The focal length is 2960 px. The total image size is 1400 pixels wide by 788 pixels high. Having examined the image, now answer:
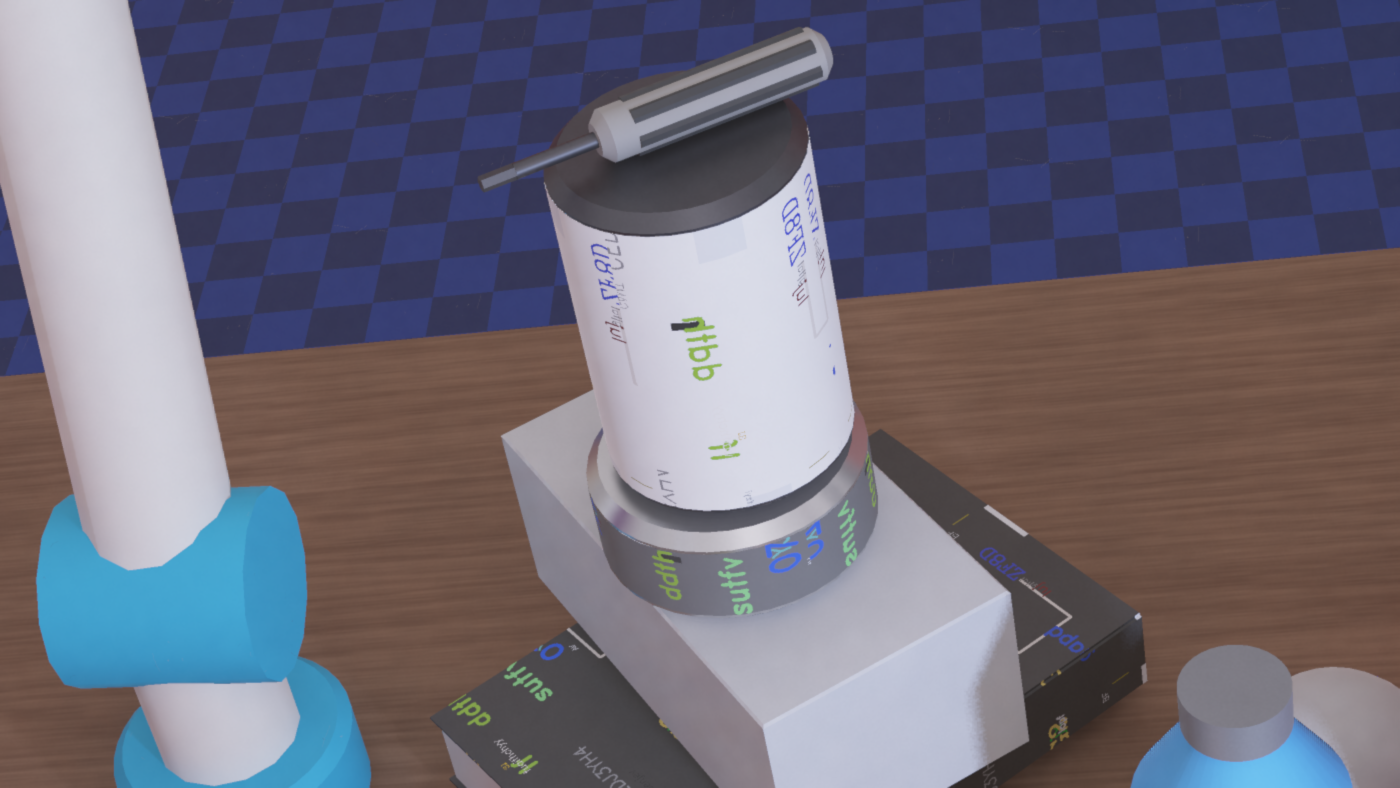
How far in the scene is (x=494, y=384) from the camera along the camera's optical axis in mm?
1145

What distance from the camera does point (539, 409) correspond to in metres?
1.129

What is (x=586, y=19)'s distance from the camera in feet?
8.633

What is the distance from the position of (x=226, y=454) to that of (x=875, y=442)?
26.9 cm

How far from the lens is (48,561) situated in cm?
90.9

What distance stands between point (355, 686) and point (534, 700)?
102 millimetres

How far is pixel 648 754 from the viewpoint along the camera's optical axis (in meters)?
0.928

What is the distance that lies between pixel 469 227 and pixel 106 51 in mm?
1580

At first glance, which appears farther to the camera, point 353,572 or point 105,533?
point 353,572

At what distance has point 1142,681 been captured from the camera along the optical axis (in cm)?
95.8

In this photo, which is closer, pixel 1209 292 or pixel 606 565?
pixel 606 565

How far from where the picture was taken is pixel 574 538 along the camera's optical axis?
0.931 meters

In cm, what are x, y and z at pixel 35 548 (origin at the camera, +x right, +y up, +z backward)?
(-25.0, -5.8, -111.4)

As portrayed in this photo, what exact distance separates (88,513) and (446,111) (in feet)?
5.504

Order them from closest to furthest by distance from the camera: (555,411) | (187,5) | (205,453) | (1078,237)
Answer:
(205,453)
(555,411)
(1078,237)
(187,5)

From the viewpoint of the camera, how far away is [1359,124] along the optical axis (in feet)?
7.671

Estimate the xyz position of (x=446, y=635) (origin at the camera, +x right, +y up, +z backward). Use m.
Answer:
(-0.089, -0.085, -1.043)
